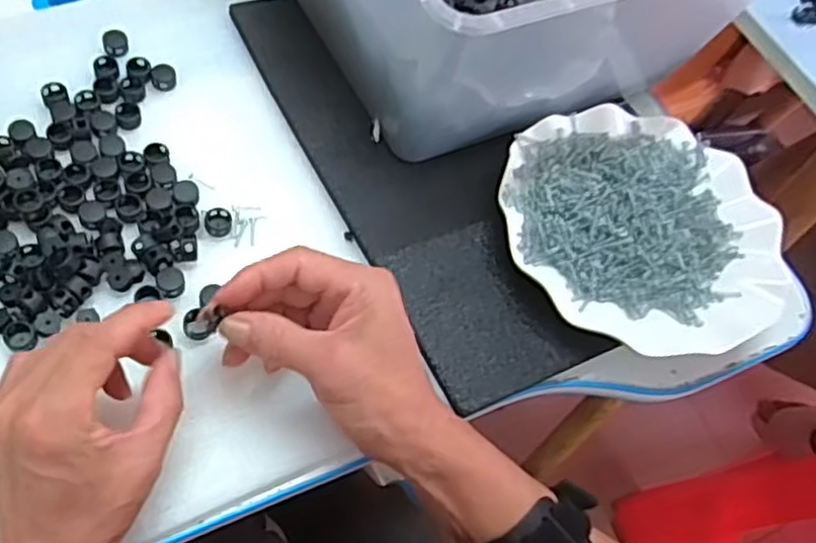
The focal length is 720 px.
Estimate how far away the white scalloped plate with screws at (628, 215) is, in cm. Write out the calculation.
Edge pixels: (505, 228), (782, 228)
Actual size ≈ 17.6 cm
Size in pixels = 782 - 505 = 277 px
Distance from the camera = focal length * actual size / size in pixels = 720 * 17.6 / 277 = 45.7 cm
